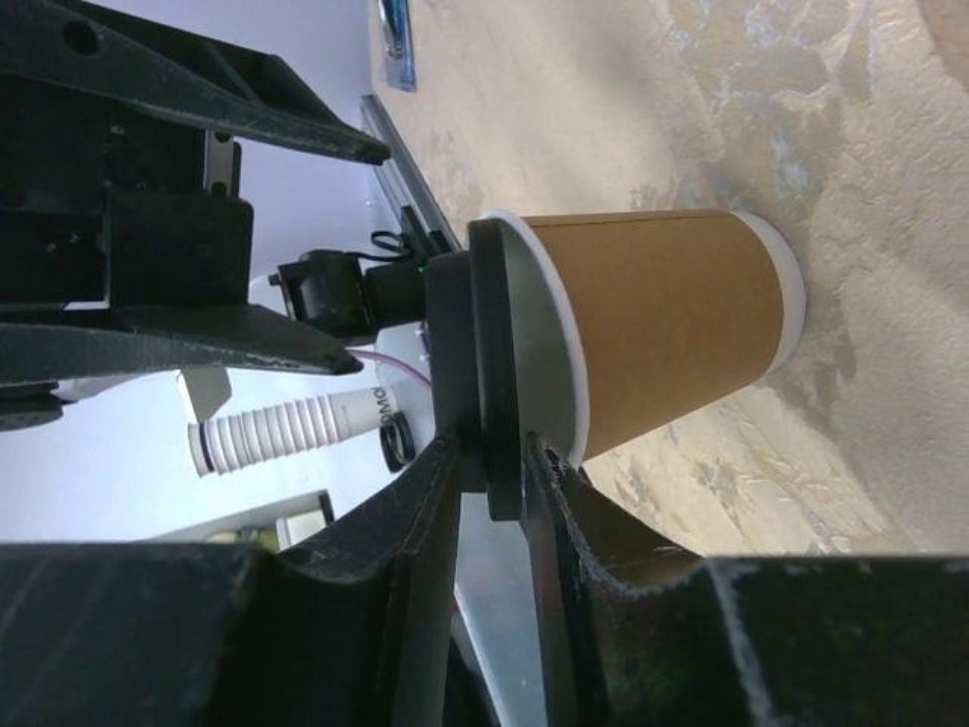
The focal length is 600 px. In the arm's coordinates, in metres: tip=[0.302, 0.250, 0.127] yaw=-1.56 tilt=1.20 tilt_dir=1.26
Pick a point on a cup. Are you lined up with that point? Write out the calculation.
Cup: pixel (651, 314)
Where the gripper would land if it went straight down: (587, 419)
Gap right in the picture ≈ -0.010 m, after correcting for the viewing angle (in raw pixels, the point is right of the landing spot)
Gap up in the picture ≈ 0.022 m
Picture right, in the arm's axes = (cos(yaw), sin(yaw)) = (cos(-1.56), sin(-1.56)) = (0.011, -1.000)
Picture up, in the arm's axes = (-sin(yaw), cos(yaw)) = (1.000, 0.011)
Move = gap right × picture right + gap up × picture up = -0.010 × (0.011, -1.000) + 0.022 × (1.000, 0.011) = (0.022, 0.010) m
Target = tip + move = (0.302, 0.250) + (0.022, 0.010) = (0.324, 0.260) m
Distance to move = √(0.022² + 0.010²) = 0.024 m
Lined up (within 0.02 m)? 0.024 ≥ 0.02, so no
